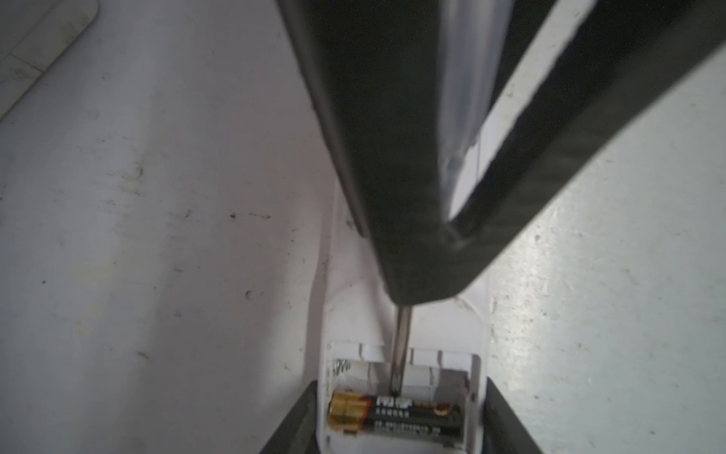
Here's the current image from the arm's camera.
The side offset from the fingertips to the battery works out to 0.4 cm right.
